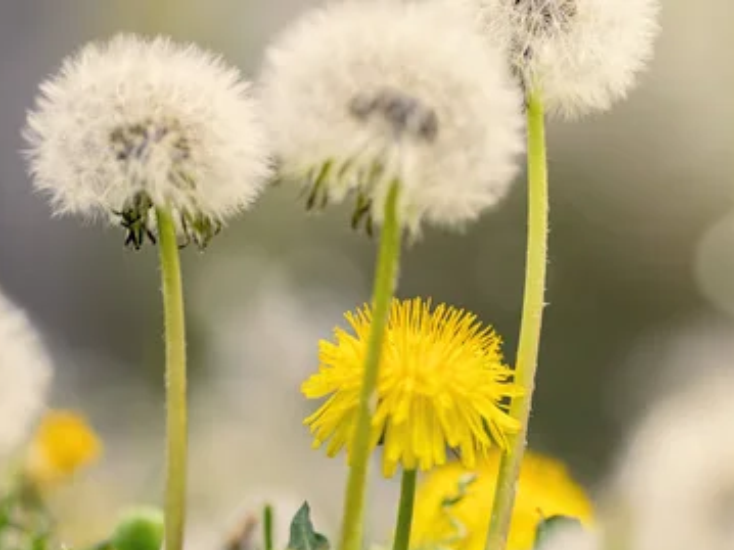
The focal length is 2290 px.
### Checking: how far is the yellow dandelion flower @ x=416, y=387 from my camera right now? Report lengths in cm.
36.9

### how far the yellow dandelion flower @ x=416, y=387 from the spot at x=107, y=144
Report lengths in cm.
6.2

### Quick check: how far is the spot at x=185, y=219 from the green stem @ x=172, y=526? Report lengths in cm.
4.9

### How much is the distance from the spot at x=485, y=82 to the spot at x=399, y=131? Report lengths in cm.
1.6

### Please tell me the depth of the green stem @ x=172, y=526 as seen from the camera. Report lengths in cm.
33.8

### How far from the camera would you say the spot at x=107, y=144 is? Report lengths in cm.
34.7

